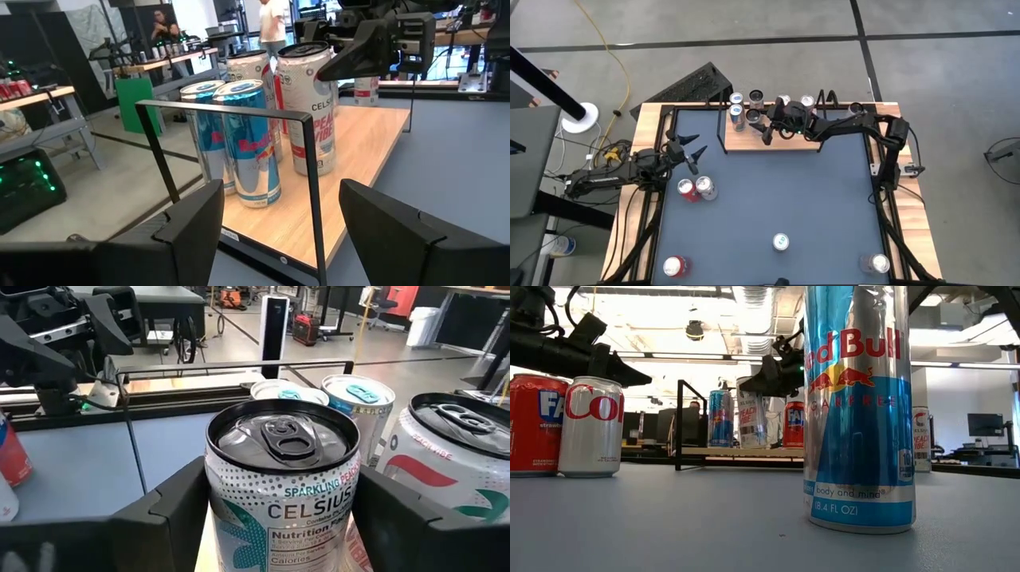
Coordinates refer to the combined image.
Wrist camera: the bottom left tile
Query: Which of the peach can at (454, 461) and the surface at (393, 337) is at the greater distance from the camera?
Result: the surface at (393, 337)
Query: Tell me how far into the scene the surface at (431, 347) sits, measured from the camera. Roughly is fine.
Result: 4.4 metres
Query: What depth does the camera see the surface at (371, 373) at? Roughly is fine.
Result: 3.1 metres
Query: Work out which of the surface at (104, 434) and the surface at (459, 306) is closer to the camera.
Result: the surface at (104, 434)
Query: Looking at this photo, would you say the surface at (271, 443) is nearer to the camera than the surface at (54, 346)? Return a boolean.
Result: true
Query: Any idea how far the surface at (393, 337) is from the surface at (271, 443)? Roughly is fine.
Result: 5.7 metres
